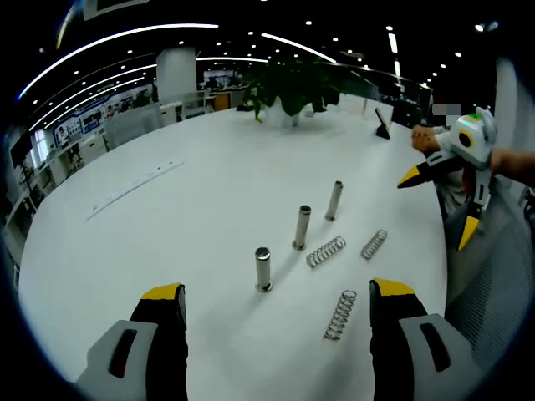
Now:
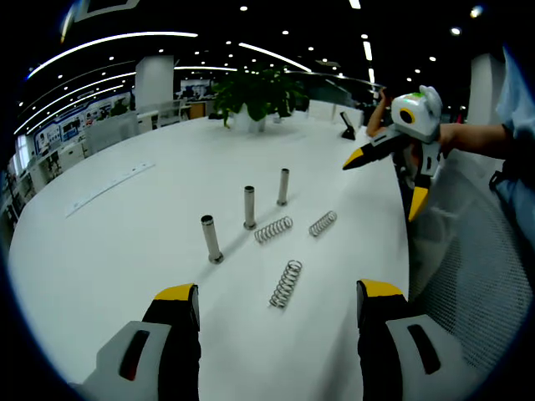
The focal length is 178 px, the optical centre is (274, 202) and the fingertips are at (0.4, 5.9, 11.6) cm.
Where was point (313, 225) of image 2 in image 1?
[365, 246]
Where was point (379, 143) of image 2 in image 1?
[435, 163]
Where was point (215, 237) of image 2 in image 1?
[268, 271]
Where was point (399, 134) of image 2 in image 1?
[455, 155]
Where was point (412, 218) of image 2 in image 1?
[462, 247]
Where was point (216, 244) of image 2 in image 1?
[268, 275]
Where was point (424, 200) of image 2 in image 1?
[474, 231]
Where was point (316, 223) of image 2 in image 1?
[368, 244]
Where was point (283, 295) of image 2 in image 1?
[338, 326]
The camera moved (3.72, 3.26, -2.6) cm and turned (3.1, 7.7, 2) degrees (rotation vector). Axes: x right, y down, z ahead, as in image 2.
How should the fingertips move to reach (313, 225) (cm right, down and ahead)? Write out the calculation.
Match in image 1: (365, 246)
Lens distortion: too large to triangulate
Depth by eye ≈ 23.2 cm
Right of the camera = (x - centre x) * depth / focal length = (313 - 274) * 23.2 / 178 = 5.1 cm
Down from the camera = (y - centre y) * depth / focal length = (225 - 202) * 23.2 / 178 = 3.0 cm
From the fingertips = (right, down, depth) - fingertips = (5.1, 3.0, 23.2) - (0.4, 5.9, 11.6) = (4.7, -2.9, 11.6) cm
Would the fingertips close on that exact spot? no
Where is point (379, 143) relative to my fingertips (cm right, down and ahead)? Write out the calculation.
Match in image 1: (435, 163)
Lens distortion: too large to triangulate
Depth by eye ≈ 22.7 cm
Right of the camera ≈ 16.1 cm
Down from the camera ≈ -9.0 cm
From the fingertips = (right, down, depth) - fingertips = (16.1, -9.0, 22.7) - (0.4, 5.9, 11.6) = (15.7, -14.9, 11.1) cm
Would the fingertips close on that exact spot? no
